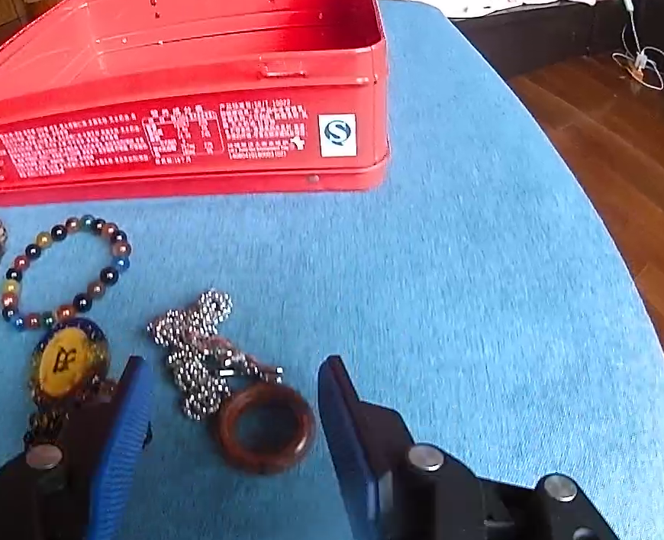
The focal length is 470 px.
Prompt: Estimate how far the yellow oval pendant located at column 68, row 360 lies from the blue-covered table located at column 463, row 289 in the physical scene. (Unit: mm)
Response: 148 mm

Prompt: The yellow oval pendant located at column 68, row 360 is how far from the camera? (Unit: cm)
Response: 14.6 cm

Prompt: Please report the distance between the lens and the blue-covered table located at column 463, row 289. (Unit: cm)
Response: 17.5 cm

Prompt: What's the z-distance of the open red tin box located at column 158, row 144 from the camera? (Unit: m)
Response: 0.195 m

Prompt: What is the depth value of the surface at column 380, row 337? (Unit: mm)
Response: 162 mm

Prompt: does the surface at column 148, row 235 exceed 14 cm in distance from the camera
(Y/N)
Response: Y

